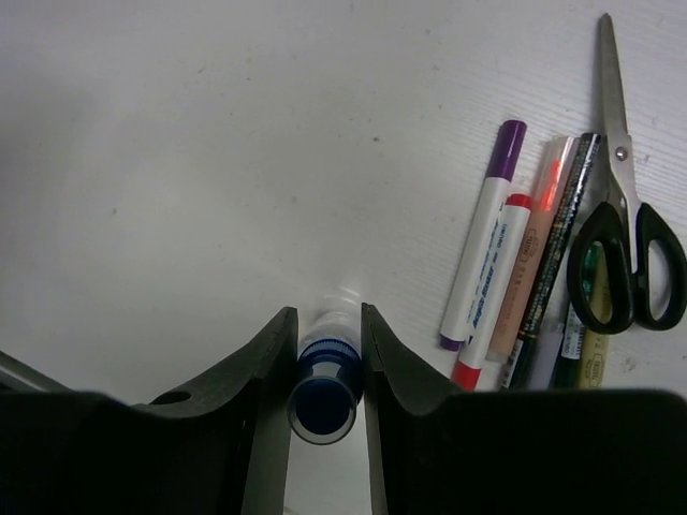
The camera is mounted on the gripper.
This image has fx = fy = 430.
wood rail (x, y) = No wood rail in this image.
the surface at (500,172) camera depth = 21 centimeters.
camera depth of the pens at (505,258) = 21 centimeters.
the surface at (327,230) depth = 24 centimeters.
